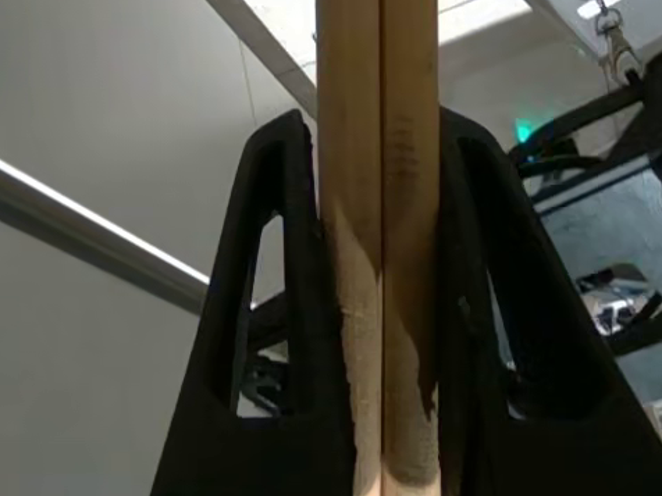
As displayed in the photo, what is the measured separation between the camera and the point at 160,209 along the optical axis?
0.63 meters

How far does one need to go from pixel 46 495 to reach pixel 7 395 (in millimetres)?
49

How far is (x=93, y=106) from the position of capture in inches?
23.47

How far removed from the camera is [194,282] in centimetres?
62.9

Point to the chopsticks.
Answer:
(378, 22)

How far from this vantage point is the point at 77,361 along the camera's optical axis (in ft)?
1.56

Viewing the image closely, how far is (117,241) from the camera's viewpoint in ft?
1.81

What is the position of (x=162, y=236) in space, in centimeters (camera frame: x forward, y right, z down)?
(61.2, -11.7, -0.8)

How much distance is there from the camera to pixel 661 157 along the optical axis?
0.30 m

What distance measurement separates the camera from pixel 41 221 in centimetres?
49.0

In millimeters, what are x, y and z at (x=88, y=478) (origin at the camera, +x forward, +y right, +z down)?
(447, -121, 113)

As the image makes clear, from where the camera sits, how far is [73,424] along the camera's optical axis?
17.83 inches

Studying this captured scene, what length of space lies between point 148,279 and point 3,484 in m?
0.20
